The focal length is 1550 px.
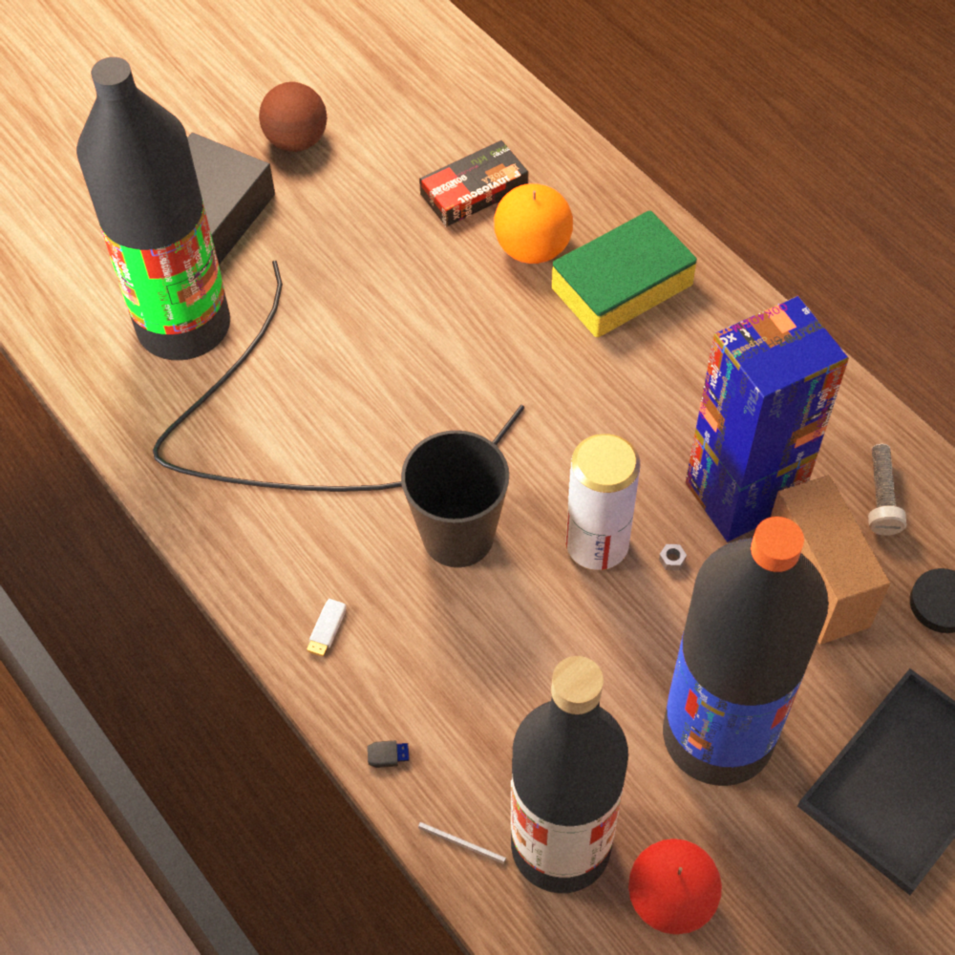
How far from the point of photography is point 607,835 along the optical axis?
3.540 ft

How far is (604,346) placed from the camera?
141.4 centimetres

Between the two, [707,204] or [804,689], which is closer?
[804,689]

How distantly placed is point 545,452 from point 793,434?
9.55 inches

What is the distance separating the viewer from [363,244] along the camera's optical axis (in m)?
1.481

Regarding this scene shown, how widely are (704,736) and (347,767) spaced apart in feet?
0.918

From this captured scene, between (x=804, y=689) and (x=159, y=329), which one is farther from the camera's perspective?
(x=159, y=329)

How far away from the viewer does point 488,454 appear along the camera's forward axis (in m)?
1.253

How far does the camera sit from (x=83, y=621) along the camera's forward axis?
217.7cm

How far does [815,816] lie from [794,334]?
0.363 meters

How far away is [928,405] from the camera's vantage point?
234.8 centimetres

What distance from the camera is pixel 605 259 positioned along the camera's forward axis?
1.418 meters

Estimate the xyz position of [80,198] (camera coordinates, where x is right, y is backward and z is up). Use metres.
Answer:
(-0.387, -1.516, 0.273)

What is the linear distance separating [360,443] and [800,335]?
0.410 meters

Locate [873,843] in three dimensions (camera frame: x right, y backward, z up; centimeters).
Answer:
(29.7, -116.5, -27.5)

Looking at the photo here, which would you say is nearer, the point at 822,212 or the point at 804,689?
the point at 804,689

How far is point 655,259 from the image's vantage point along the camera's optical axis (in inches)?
55.81
